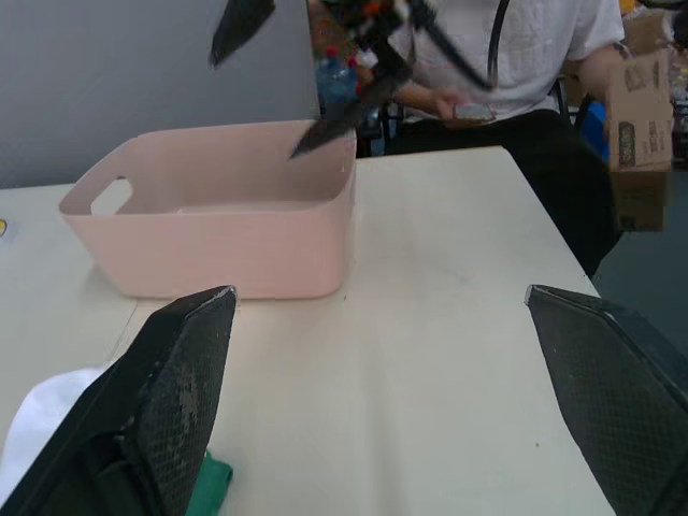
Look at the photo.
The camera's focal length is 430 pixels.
The Euclidean distance from the person at (505, 65) to the surface at (386, 301) measures 735mm.
Of the person at (505, 65) and the surface at (374, 87), the one farther from the camera is the person at (505, 65).
Relative to the camera, the surface at (651, 362) sits at a depth of 62mm.
The range from the camera to the surface at (438, 278) is 367mm.
The camera sees the surface at (415, 328) at a depth of 326mm.
